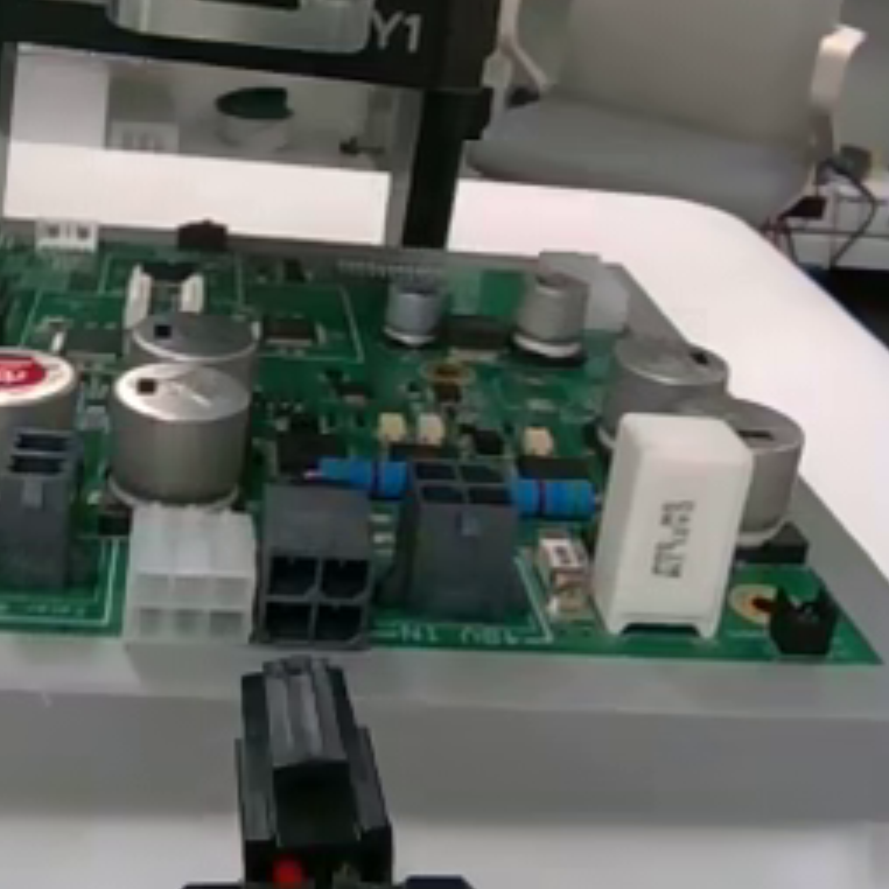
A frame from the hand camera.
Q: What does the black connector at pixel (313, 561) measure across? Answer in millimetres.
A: ~13 mm
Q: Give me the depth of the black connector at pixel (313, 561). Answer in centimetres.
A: ~15.6 cm
